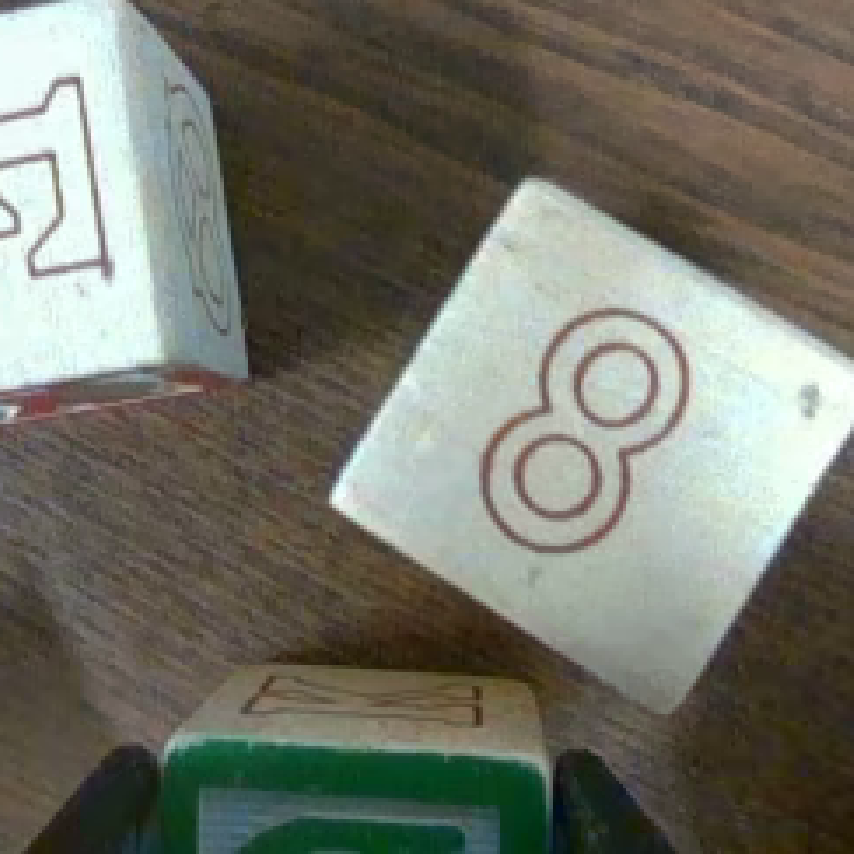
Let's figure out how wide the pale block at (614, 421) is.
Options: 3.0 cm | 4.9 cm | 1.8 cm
3.0 cm
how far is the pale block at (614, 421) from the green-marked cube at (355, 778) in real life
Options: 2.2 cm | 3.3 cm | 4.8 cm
3.3 cm
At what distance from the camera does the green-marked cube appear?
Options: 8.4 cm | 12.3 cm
8.4 cm
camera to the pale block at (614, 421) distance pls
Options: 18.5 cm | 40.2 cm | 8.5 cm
8.5 cm
